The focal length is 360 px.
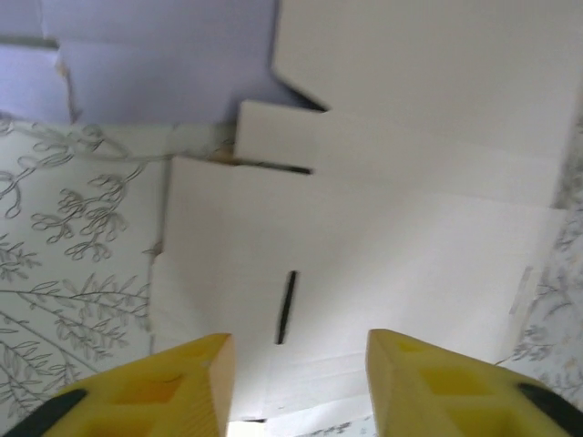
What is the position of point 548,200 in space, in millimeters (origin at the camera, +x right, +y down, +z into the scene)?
(177, -13, 244)

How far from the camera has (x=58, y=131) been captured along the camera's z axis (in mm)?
132

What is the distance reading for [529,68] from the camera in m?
0.22

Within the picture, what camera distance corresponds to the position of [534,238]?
248mm

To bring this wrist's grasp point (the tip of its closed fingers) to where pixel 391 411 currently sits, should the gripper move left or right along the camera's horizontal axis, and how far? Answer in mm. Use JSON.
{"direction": "right", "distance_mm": 18}

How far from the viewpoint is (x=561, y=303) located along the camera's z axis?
335mm

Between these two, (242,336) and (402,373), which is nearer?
(402,373)

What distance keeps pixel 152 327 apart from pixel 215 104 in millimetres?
105

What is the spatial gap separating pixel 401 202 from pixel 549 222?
150mm

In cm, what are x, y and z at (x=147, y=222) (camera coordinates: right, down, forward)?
(-6.4, 0.2, 15.3)

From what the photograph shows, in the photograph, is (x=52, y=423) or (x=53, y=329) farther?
(x=53, y=329)

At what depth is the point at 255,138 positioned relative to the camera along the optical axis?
0.15 m

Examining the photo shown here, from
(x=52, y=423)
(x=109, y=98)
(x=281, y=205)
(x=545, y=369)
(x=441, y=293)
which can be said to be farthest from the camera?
(x=545, y=369)

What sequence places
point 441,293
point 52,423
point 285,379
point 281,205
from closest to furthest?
point 52,423, point 281,205, point 285,379, point 441,293

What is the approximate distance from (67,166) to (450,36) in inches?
7.68

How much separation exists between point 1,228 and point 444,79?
218 mm

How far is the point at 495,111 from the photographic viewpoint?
0.678 ft

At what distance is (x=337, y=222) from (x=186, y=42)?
0.10 metres

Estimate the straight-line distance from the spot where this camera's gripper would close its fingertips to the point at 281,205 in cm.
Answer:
7.6

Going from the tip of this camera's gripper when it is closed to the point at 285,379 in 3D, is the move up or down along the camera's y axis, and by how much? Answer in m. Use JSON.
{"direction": "down", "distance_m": 0.052}

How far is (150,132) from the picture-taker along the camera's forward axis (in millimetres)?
146

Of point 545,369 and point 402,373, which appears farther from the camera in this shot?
point 545,369

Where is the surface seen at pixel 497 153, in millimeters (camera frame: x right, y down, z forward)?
(121, -39, 209)

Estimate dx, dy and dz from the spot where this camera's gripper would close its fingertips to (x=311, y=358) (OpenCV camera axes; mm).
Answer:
(8, 40, 97)

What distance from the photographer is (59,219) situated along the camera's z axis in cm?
13.8

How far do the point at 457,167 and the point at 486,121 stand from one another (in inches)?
1.40

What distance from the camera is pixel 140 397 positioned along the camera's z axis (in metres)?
0.07
